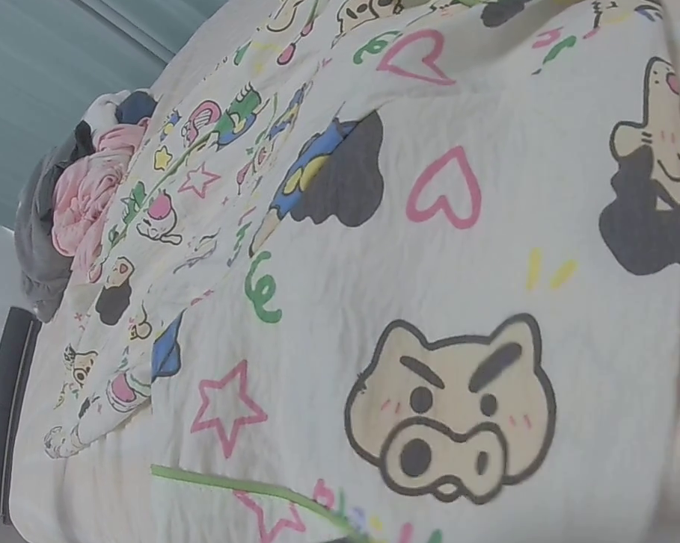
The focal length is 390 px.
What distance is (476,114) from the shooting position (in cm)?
9.8

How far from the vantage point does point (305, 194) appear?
0.13 metres

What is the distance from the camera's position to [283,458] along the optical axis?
4.04 inches

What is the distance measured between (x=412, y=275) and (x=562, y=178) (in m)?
0.04

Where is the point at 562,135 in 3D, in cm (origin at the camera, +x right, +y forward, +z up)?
(4.9, 7.9, 3.4)

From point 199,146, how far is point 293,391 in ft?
0.93

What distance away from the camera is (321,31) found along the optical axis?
8.19 inches

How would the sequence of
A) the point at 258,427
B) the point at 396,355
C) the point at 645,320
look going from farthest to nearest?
the point at 258,427 → the point at 396,355 → the point at 645,320

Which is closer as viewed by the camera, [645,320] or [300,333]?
[645,320]

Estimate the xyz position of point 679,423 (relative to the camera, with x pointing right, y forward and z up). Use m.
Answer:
(0.058, 0.047, -0.025)

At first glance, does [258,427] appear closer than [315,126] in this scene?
Yes

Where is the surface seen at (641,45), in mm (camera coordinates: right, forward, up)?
(71, 74, 63)

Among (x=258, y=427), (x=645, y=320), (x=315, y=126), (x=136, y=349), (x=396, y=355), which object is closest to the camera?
(x=645, y=320)

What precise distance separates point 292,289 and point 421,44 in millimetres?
90

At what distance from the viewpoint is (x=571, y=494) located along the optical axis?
0.06 meters

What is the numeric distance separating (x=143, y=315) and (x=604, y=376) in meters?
0.24

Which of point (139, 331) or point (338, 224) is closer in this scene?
point (338, 224)

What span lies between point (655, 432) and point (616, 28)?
10.5 centimetres

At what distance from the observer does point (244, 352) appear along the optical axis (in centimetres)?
12.2

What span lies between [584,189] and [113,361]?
0.27m

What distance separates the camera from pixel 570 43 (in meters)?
0.09

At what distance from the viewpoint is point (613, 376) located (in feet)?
0.18

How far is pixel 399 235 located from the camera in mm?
101
